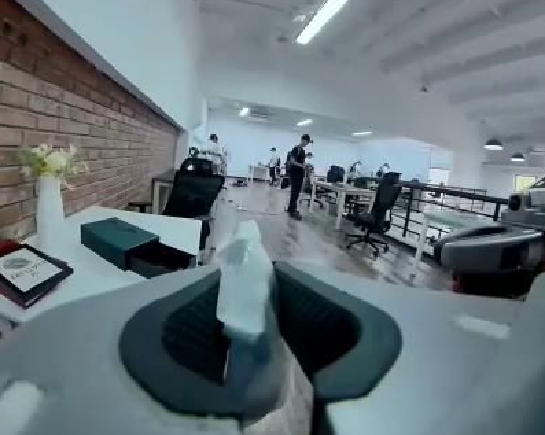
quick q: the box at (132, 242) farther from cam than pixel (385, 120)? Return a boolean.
false
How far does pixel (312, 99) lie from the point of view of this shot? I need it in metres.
Estimated at 3.433 m.
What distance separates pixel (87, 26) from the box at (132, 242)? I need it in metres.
Roughly 0.711 m.
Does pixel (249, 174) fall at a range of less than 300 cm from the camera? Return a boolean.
false
